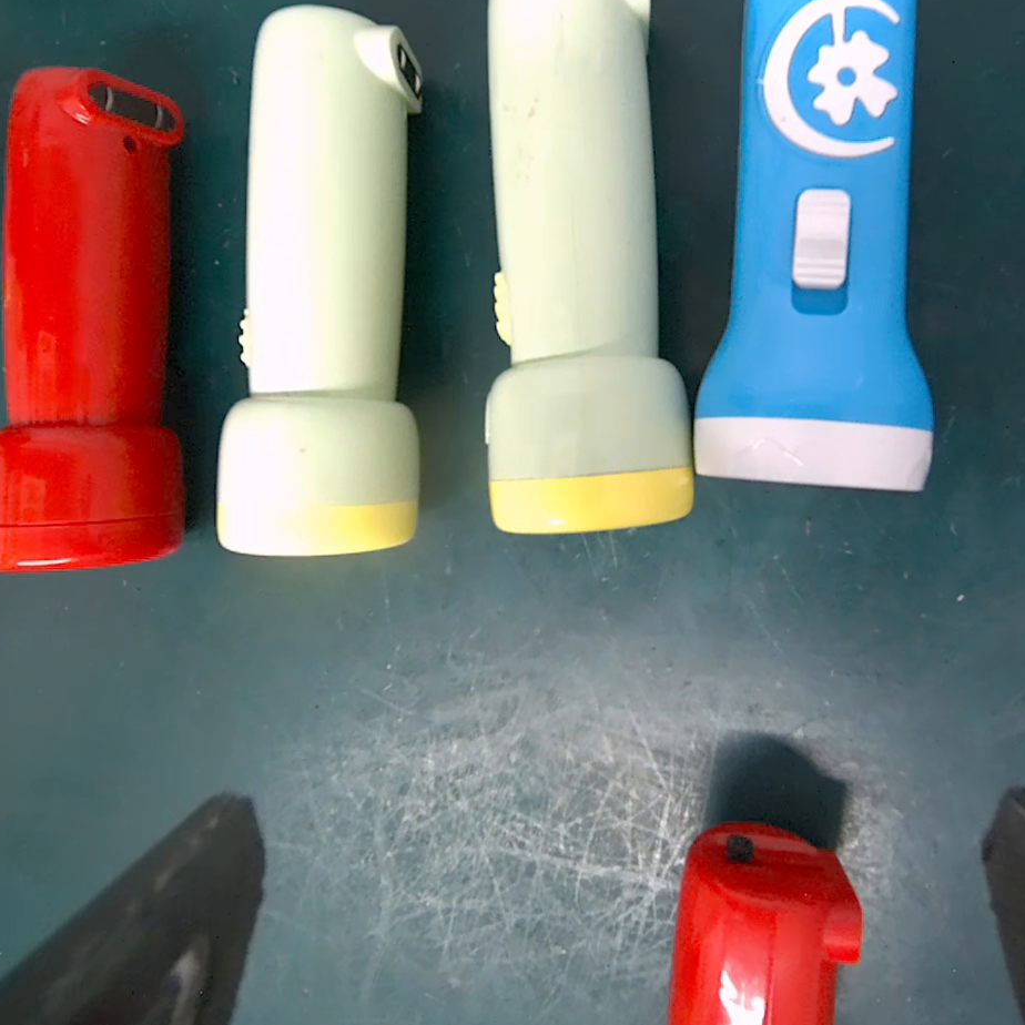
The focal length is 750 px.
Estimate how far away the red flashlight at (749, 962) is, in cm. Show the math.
Real size: about 3.4 cm
Edges: (672, 955), (837, 970)
Apparent size = sqrt((837 - 672)^2 + (970 - 955)^2) = 166 px
Distance from the camera = focal length * real size / apparent size = 750 * 3.4 / 166 = 15.4 cm
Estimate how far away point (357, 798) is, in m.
0.212
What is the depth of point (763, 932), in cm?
15.3
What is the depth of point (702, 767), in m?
0.190
